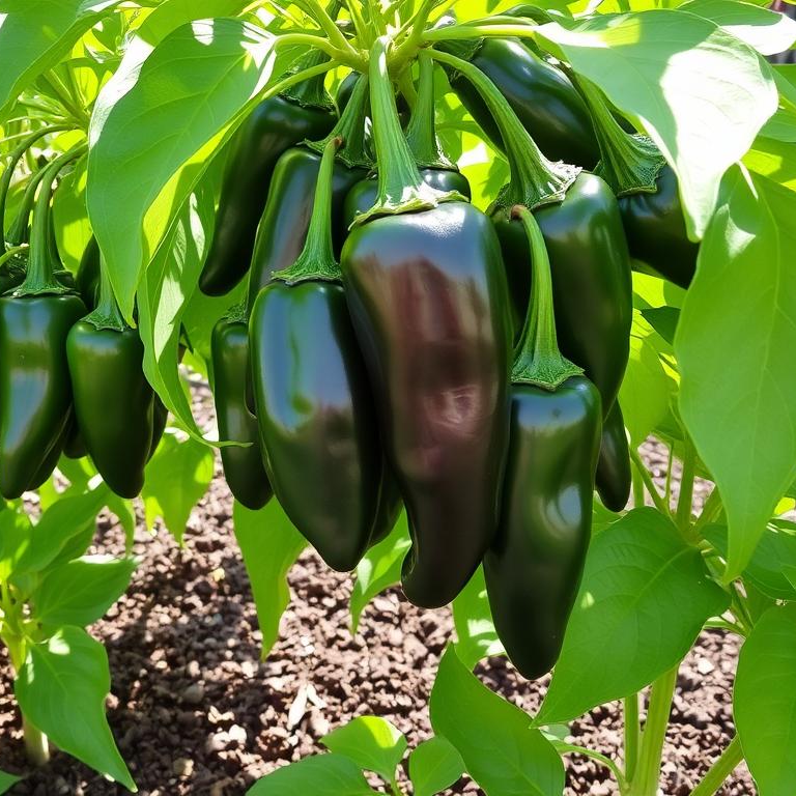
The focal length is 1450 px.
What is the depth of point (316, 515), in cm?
43.1
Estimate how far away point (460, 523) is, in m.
0.42
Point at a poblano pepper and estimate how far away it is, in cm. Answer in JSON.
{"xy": [430, 354], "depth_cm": 40.2}
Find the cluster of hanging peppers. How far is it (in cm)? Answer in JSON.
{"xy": [438, 321], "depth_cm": 39.7}
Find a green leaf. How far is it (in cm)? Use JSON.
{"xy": [782, 339], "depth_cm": 36.4}
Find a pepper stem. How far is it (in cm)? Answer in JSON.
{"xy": [394, 149], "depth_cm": 41.0}
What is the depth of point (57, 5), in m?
0.46
